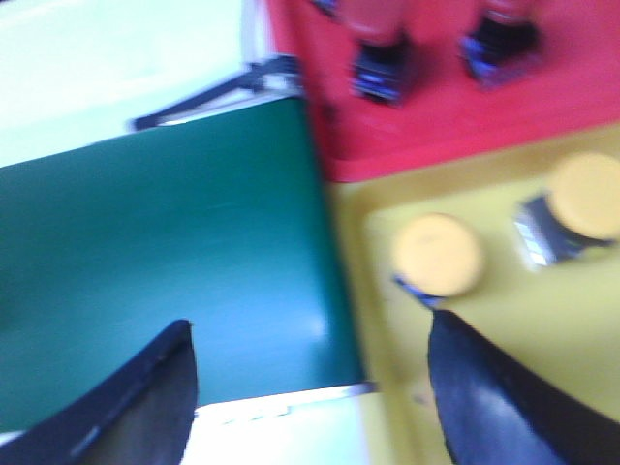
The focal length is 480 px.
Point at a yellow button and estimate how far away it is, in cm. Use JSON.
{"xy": [438, 256], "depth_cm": 21.8}
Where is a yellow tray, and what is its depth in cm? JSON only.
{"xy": [552, 317], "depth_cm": 27.5}
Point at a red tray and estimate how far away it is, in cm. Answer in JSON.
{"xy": [449, 120], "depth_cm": 31.2}
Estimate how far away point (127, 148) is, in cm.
26.6
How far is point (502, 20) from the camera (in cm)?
25.0
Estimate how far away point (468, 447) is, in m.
0.093
